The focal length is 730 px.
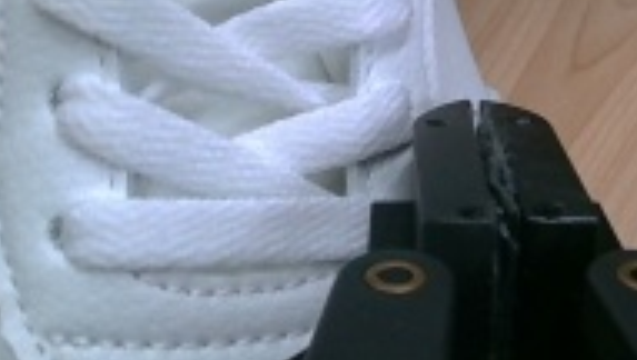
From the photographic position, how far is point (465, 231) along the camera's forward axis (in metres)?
0.077

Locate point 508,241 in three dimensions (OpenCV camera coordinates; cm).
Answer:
(2.1, 0.7, 7.9)

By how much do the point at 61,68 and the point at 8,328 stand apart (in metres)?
0.038

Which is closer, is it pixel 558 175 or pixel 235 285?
pixel 558 175

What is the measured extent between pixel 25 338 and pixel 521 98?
5.33 inches

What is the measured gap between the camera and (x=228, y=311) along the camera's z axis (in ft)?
0.347

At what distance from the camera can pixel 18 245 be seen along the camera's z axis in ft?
0.358

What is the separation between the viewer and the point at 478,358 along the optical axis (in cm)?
7.7

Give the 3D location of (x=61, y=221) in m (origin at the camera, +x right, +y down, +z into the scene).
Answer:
(-0.036, 0.006, 0.108)

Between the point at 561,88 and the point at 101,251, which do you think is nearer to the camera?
the point at 101,251

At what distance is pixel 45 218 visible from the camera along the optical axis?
0.109 m

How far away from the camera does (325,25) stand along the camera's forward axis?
0.115 meters

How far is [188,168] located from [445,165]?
0.040m

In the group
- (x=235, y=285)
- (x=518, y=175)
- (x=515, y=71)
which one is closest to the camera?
(x=518, y=175)

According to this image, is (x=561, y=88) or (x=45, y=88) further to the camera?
(x=561, y=88)

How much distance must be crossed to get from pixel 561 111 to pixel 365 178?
0.097 metres

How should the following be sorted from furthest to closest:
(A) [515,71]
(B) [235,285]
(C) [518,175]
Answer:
(A) [515,71]
(B) [235,285]
(C) [518,175]

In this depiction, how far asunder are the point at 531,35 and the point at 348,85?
0.099 metres

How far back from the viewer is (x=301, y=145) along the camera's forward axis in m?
0.112

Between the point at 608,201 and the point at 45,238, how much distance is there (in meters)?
0.139

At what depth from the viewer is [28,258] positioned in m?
0.108

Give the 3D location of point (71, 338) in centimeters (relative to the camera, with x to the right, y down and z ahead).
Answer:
(-3.4, 2.2, 10.7)

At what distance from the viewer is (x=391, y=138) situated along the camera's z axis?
117mm
